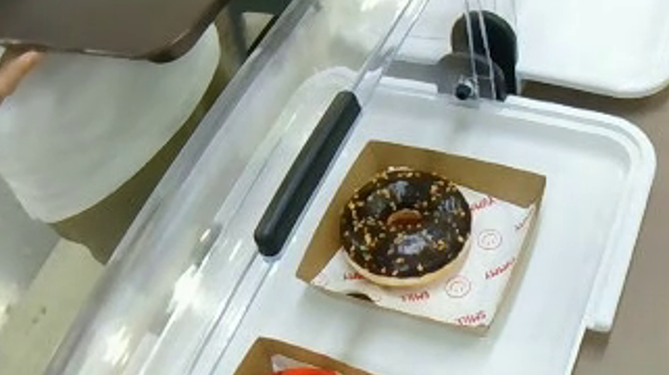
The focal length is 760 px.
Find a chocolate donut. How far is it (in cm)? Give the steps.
Position in the image: (407, 221)
Edges: (340, 227), (469, 227)
Apparent size = 469 - 340 = 129 px
Real size: about 9.1 cm
Depth = focal length * real size / apparent size = 760 * 9.1 / 129 = 53.6 cm
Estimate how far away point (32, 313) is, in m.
1.612
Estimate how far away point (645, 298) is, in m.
0.509
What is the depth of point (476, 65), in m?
0.554
